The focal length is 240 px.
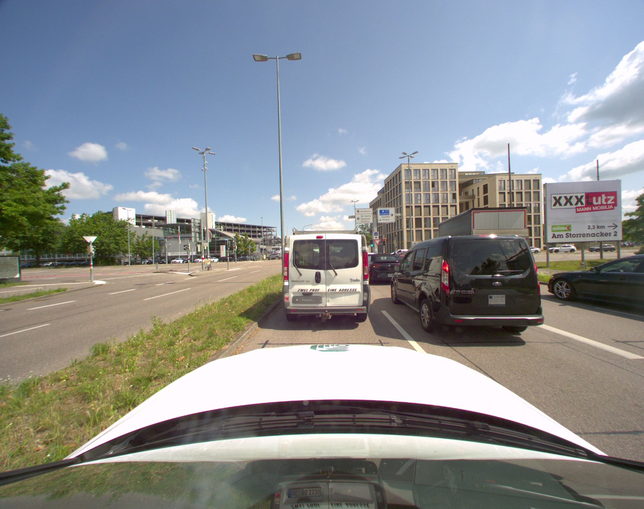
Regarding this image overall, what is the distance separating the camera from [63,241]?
50.3 meters

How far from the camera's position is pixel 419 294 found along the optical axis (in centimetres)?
509

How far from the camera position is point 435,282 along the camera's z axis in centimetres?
436

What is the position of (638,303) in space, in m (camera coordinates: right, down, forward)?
(7.43, 1.19, 5.74)

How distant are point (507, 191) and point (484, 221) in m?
76.9

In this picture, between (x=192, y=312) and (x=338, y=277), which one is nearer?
(x=338, y=277)

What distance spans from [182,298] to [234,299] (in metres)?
3.32

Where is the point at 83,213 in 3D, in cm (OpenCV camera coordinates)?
(-5418, -875, 5362)

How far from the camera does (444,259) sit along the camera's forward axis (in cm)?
419

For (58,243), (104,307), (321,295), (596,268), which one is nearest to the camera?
(321,295)

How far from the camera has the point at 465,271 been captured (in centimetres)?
408

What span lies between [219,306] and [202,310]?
16.3 inches

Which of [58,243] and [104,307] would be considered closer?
[104,307]

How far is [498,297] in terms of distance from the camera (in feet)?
13.2

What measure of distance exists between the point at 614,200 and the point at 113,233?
78.6 m

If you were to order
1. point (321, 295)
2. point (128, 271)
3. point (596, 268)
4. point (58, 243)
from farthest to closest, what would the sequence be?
point (58, 243) → point (128, 271) → point (596, 268) → point (321, 295)

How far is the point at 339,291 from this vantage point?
4958 millimetres

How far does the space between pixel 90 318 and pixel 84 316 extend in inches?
19.0

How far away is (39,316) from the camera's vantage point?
23.2 feet

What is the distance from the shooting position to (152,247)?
177ft

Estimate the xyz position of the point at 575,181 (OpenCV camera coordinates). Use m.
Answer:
(17.61, -5.02, 17.07)

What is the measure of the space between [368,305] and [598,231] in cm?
2212

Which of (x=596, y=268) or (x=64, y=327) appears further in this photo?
(x=596, y=268)
